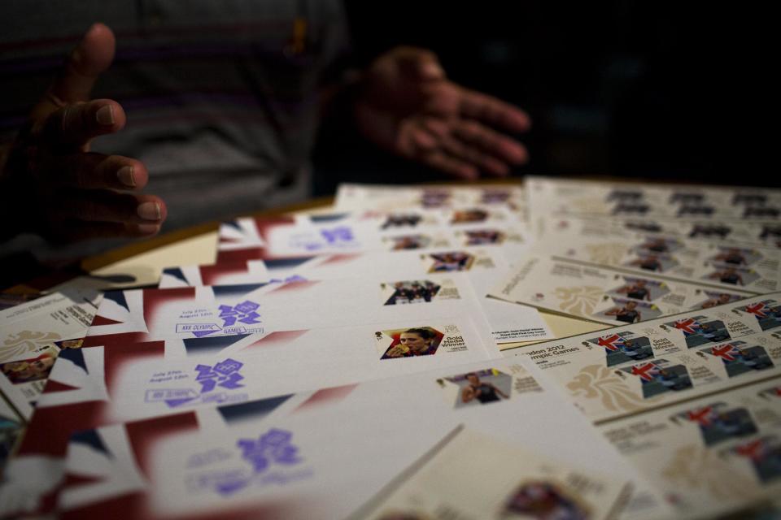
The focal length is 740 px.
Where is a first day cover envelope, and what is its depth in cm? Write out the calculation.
Location: (254, 364)
Endpoints: (45, 393), (495, 348)
Apparent size = √((495 − 45)² + (393 − 348)²) = 452 px
Physical size ≈ 21.9 cm
Depth = focal length × physical size ÷ apparent size = 740 × 21.9 ÷ 452 = 35.9 cm
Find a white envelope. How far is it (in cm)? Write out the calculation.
Location: (281, 308)
Endpoints: (95, 318), (476, 298)
Apparent size = √((476 − 95)² + (318 − 298)²) = 382 px
Physical size ≈ 20.9 cm
Depth = focal length × physical size ÷ apparent size = 740 × 20.9 ÷ 382 = 40.5 cm
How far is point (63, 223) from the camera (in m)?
0.44
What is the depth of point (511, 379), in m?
0.35
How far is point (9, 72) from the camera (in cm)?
52.4
